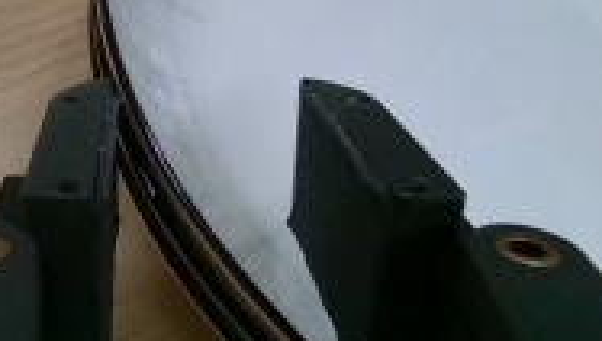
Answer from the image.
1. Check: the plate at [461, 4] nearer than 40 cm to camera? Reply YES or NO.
YES
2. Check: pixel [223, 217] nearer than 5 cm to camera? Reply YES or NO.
NO
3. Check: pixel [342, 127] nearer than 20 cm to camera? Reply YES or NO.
YES
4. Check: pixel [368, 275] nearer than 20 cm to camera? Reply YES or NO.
YES
